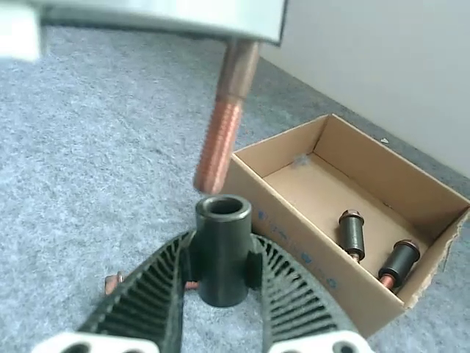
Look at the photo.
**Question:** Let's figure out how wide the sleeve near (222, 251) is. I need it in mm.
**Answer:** In reality, the sleeve near (222, 251) is 20 mm wide.

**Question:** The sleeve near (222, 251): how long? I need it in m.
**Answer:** From one end to the other, the sleeve near (222, 251) is roughly 0.038 m.

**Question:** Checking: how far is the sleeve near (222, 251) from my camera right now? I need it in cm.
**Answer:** The sleeve near (222, 251) appears at a camera distance of 10.1 cm.

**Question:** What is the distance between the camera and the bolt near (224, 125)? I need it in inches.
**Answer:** The bolt near (224, 125) has a depth from the camera of 3.6 in.

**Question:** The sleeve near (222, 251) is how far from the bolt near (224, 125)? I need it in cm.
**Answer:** The Euclidean distance from the bolt near (224, 125) to the sleeve near (222, 251) measures 3.8 cm.

